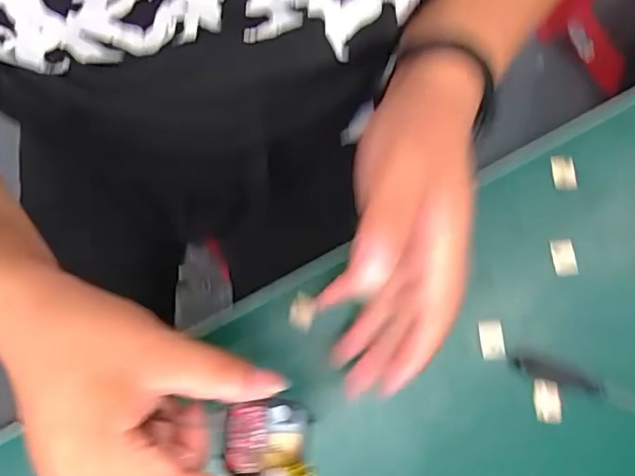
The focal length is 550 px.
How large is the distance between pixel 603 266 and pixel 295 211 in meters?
0.260

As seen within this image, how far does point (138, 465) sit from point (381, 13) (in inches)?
10.17

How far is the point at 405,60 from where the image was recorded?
30.9cm

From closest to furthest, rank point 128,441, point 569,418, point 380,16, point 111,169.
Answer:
point 128,441 < point 380,16 < point 569,418 < point 111,169

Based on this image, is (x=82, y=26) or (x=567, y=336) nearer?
(x=82, y=26)

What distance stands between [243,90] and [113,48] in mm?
99

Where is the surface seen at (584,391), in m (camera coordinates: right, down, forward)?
(0.173, 0.099, 0.353)

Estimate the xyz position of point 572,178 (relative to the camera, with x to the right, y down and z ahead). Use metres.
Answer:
(0.182, -0.042, 0.388)

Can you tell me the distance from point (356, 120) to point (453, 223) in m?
0.279

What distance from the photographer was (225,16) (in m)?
0.311

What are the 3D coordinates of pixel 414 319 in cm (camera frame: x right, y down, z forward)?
(5.0, 4.2, 27.9)

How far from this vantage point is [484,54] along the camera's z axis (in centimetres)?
30.6

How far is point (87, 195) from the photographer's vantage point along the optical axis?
54.5 cm

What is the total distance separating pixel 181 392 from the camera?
255mm

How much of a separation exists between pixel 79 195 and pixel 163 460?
373mm

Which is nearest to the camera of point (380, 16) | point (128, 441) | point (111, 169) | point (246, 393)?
point (128, 441)

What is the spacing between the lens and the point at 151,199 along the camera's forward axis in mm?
548

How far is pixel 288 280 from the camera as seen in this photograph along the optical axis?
0.383 m

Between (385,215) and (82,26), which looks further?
(82,26)

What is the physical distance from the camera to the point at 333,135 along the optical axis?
20.71 inches

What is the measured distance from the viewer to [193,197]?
1.776 feet

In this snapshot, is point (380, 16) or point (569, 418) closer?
point (380, 16)

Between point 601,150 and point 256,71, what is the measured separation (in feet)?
0.839
